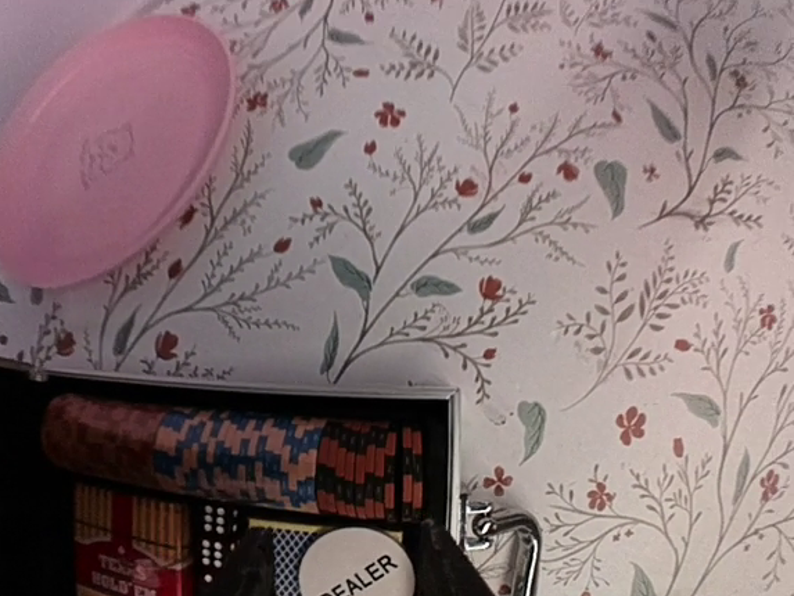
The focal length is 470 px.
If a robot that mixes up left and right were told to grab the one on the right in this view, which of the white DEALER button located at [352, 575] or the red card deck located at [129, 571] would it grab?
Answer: the red card deck
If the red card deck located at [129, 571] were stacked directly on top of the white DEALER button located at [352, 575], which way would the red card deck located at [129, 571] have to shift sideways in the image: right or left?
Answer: right
